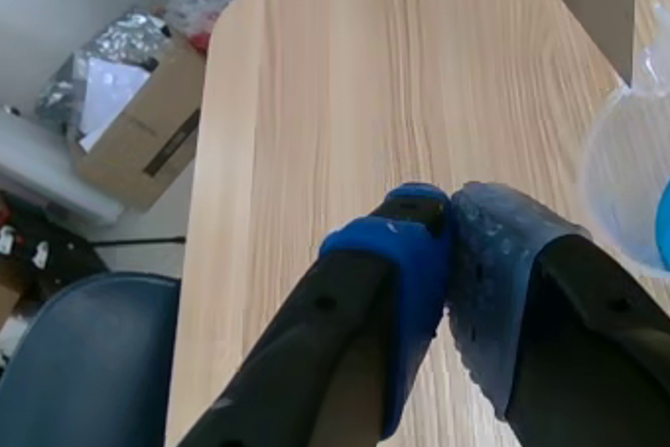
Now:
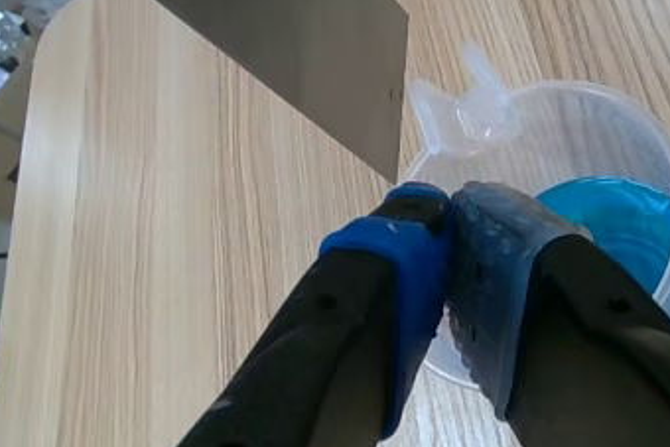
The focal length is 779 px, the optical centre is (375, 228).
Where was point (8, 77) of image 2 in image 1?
[149, 76]
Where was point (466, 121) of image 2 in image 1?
[654, 67]
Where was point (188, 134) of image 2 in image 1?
[359, 105]
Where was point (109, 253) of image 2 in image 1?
[285, 210]
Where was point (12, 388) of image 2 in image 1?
[195, 329]
